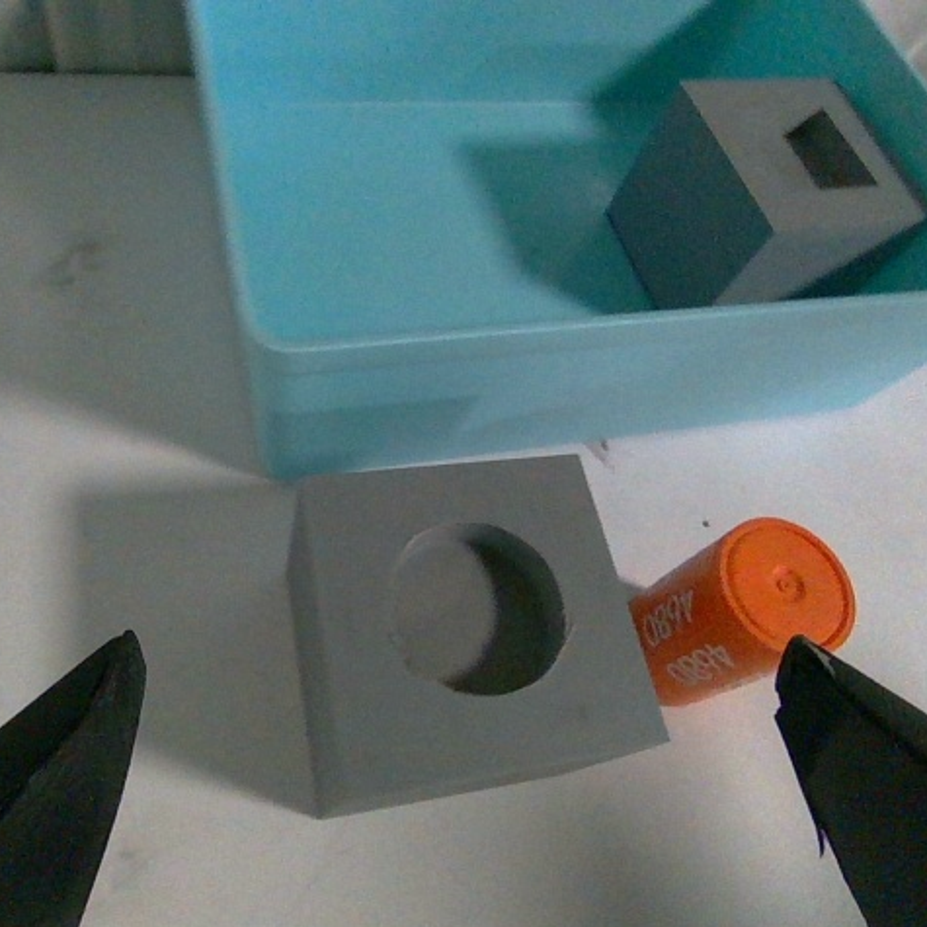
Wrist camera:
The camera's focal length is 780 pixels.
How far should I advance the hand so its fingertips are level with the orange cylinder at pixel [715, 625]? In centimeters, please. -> 10.4 cm
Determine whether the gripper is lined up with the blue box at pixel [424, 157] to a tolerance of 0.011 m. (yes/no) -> no
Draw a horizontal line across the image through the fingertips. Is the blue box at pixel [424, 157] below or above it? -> above
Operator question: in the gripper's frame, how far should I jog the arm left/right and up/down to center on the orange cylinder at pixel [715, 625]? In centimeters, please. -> right 9.5 cm, then down 8.7 cm
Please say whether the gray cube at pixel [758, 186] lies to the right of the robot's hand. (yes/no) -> yes
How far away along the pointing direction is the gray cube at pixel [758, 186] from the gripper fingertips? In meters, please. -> 0.254 m
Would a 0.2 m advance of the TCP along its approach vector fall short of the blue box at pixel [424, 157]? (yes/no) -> yes
